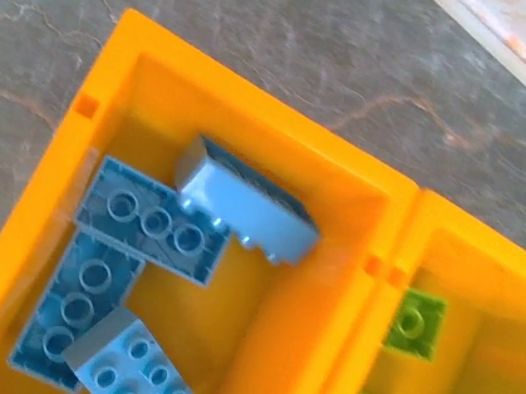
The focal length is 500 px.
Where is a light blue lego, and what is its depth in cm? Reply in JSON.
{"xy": [118, 362], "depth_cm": 19.6}
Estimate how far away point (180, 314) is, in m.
0.237
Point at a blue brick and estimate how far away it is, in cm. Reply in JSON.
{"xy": [132, 211], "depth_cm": 21.1}
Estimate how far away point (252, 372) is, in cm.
20.9
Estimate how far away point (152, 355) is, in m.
0.203
